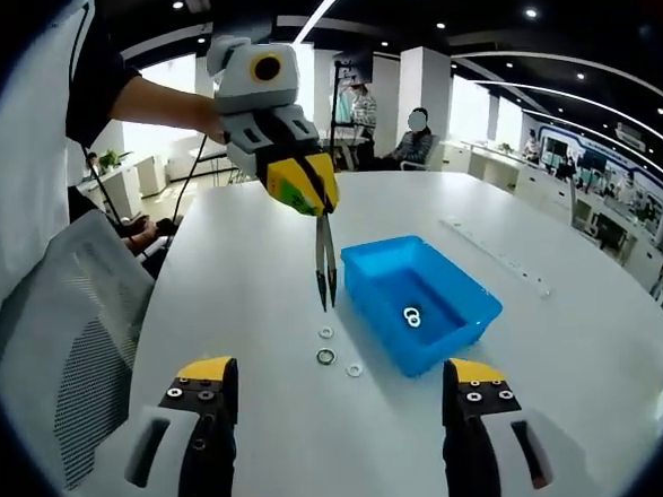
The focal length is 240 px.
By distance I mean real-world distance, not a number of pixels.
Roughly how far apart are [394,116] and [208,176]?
12.135 ft

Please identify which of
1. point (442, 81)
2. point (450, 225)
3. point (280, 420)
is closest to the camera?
point (280, 420)

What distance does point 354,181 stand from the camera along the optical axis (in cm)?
75.4

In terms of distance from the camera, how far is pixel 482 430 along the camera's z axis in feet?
0.21

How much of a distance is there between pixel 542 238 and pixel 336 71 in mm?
1932

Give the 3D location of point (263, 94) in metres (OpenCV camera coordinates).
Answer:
(-0.061, -0.136, 0.173)

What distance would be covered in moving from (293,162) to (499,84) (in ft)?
21.18

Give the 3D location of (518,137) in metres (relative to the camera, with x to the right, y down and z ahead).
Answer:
(4.792, -2.952, 4.261)

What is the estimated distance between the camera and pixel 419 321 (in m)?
0.25

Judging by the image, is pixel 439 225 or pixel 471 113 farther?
pixel 471 113

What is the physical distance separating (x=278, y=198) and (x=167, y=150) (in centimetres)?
472.2

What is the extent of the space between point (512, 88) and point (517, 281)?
6.38 m

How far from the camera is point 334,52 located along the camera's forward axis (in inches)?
130.49

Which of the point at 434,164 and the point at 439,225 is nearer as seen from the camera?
the point at 439,225

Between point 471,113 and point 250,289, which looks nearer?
point 250,289

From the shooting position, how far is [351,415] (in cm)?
16.3

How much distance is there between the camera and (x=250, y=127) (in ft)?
0.56

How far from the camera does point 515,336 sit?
0.22 m

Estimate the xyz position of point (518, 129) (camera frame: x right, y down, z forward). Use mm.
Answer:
(4775, -3151, 4169)

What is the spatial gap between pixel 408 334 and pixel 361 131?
249.4 cm

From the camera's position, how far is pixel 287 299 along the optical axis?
28.6 centimetres

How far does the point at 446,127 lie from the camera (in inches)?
147.29

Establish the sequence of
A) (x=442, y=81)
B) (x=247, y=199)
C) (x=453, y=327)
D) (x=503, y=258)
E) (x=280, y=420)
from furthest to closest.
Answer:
1. (x=442, y=81)
2. (x=247, y=199)
3. (x=503, y=258)
4. (x=453, y=327)
5. (x=280, y=420)
